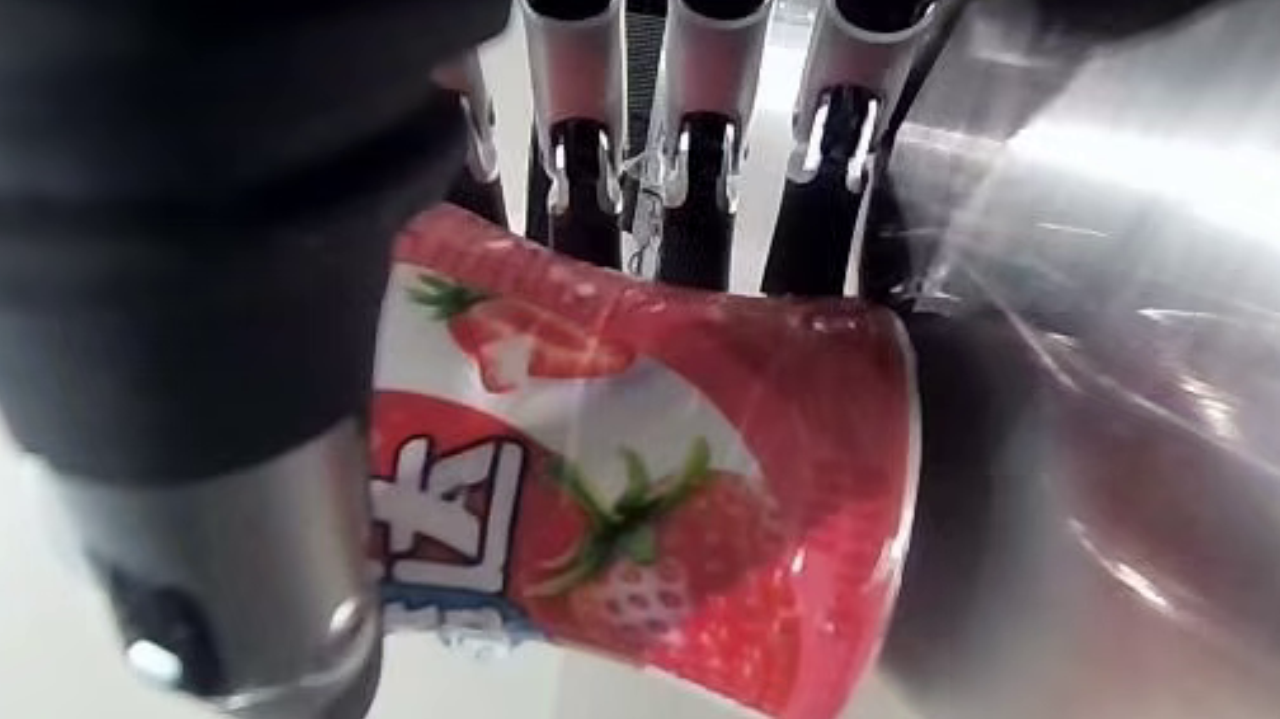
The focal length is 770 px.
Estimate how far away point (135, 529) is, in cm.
6.2
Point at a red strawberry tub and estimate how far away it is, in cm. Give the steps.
Location: (656, 476)
Endpoints: (593, 649), (676, 291)
Size in pixels = √((676 - 593)² + (649 - 291)²) = 367 px
True size ≈ 4.5 cm
Depth = focal length × true size / size in pixels = 770 × 4.5 / 367 = 9.4 cm
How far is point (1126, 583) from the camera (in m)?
0.114
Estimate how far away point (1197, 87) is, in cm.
10.0
